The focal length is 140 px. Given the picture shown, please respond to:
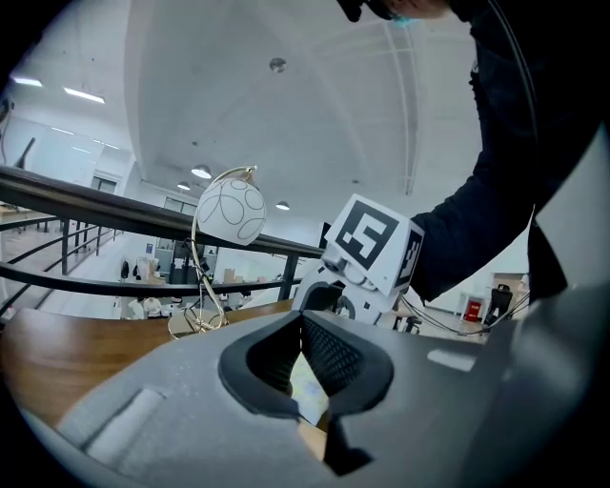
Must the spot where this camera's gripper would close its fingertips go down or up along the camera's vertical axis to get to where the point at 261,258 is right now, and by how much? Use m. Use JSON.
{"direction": "down", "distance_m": 0.869}

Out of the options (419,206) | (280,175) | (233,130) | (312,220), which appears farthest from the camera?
(312,220)

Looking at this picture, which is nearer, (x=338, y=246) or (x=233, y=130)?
(x=338, y=246)

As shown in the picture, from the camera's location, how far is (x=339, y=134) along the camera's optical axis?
2.794 metres

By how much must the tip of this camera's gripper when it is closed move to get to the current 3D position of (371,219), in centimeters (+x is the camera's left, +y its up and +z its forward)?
(-5.3, 7.4, 1.2)

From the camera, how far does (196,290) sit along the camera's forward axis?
0.425 m

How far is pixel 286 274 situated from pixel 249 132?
4.109 metres

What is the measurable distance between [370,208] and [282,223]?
714.6cm

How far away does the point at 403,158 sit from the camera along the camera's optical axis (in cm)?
285.9

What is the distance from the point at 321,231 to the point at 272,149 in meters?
3.864

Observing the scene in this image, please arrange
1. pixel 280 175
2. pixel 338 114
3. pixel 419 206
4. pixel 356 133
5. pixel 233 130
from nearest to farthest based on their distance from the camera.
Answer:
pixel 338 114 < pixel 356 133 < pixel 233 130 < pixel 419 206 < pixel 280 175

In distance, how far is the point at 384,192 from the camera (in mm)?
4646

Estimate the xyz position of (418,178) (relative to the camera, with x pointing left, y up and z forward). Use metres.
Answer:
(-3.260, 1.812, 3.220)

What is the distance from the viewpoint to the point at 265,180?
6.042 m

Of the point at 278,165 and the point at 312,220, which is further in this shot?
the point at 312,220

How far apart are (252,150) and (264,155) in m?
0.441

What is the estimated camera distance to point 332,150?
11.150ft

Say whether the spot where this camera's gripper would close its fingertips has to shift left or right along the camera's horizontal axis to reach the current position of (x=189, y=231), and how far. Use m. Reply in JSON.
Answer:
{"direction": "left", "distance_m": 0.347}

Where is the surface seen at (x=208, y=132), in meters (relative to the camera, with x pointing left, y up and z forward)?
(2.687, 3.124, 3.050)

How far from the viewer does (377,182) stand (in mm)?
4359

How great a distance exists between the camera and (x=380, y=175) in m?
3.937

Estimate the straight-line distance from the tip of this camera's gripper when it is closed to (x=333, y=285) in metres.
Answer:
0.078

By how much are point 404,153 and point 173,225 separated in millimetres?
4198

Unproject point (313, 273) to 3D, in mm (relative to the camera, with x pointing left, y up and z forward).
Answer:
(-14, -43, 199)

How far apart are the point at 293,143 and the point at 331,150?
3.423 feet

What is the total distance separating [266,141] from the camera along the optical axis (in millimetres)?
3499

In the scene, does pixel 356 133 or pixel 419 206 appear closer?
pixel 356 133
